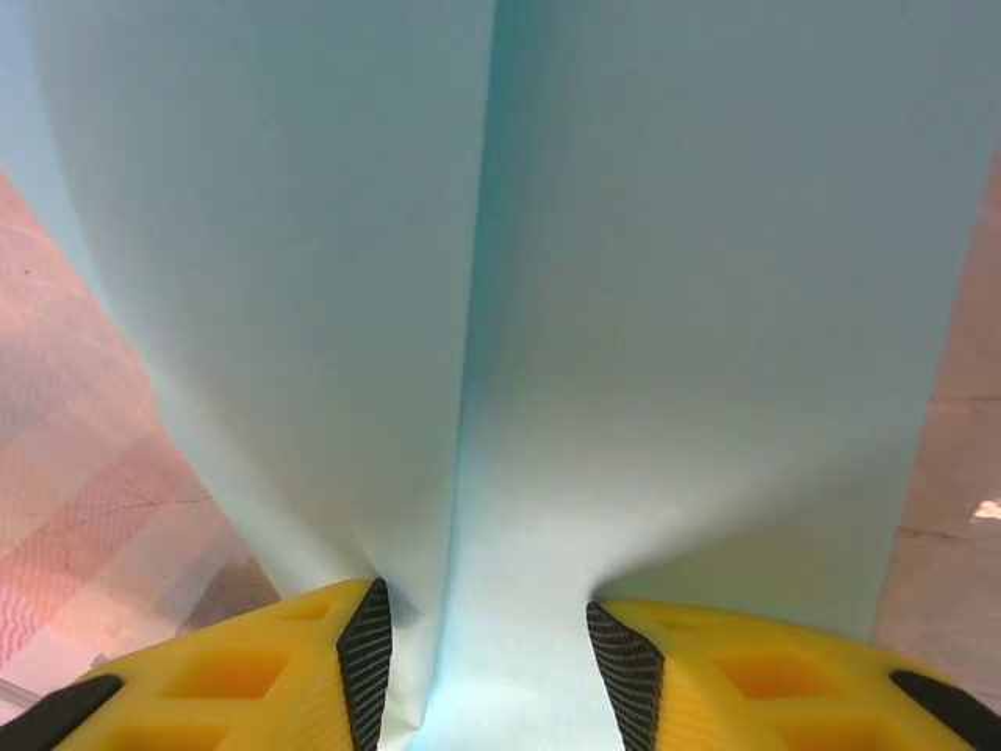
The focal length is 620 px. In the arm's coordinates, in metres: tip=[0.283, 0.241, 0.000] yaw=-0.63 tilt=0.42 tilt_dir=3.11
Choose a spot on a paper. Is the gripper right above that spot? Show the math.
Paper: at (657, 299)
Where the gripper would land: (502, 609)
Gap right in the image ≈ 0.014 m
Gap up in the image ≈ 0.061 m
Image right, in the arm's axes = (cos(yaw), sin(yaw)) = (cos(-0.63), sin(-0.63)) = (0.808, -0.589)
Image up, in the arm's axes = (-sin(yaw), cos(yaw)) = (0.589, 0.808)
Move = gap right · image right + gap up · image up = 0.014 · (0.808, -0.589) + 0.061 · (0.589, 0.808) = (0.047, 0.041) m
New position = tip + move = (0.283, 0.241) + (0.047, 0.041) = (0.330, 0.282) m
Distance to move = √(0.047² + 0.041²) = 0.062 m
Lined up (within 0.02 m)? 0.062 ≥ 0.02, so no
